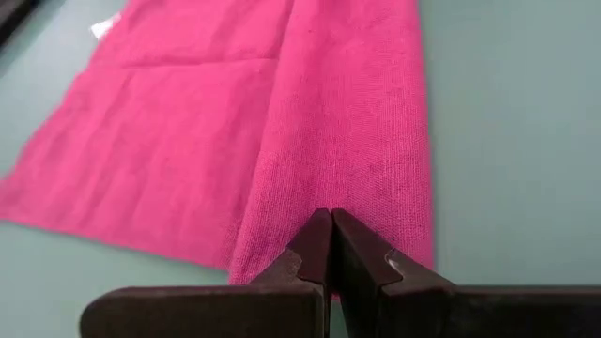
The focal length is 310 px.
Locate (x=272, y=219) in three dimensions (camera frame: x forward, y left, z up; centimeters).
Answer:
(12.7, 1.3, -2.0)

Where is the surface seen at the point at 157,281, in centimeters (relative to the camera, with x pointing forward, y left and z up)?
(14.7, 7.1, -5.3)

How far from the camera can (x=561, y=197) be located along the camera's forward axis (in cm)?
10.2

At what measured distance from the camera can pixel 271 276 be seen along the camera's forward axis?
6.1cm

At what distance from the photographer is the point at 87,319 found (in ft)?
0.120

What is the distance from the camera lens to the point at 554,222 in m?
0.100

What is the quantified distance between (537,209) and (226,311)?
11.1 cm

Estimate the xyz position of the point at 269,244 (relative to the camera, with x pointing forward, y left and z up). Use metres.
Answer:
(0.124, 0.014, -0.030)

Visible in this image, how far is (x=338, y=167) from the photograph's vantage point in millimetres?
132

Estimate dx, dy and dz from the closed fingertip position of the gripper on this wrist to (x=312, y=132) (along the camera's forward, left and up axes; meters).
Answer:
(0.031, 0.006, 0.037)

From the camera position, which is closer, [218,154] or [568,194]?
[568,194]

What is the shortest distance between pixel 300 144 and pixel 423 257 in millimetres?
69

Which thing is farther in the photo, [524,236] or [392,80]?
[392,80]

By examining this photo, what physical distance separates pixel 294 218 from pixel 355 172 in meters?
0.032

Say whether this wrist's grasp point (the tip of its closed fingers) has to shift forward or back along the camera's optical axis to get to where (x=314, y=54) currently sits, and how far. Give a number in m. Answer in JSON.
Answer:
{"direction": "forward", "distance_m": 0.048}

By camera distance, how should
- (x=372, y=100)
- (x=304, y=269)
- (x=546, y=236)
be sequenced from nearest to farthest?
(x=304, y=269) < (x=546, y=236) < (x=372, y=100)

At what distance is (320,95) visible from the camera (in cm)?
14.9

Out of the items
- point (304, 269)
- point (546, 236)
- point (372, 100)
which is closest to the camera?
point (304, 269)

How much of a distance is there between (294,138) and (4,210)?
0.701ft

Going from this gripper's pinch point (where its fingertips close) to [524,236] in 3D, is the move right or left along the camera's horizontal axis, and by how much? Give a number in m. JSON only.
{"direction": "right", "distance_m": 0.064}

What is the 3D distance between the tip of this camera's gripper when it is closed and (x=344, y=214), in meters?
0.011

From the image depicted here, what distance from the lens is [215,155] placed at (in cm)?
16.2

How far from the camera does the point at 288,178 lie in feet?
0.431

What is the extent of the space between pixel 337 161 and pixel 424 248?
0.050m

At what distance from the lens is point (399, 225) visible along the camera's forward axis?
113 mm

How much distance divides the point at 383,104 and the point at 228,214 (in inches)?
3.49

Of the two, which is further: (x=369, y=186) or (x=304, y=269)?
(x=369, y=186)
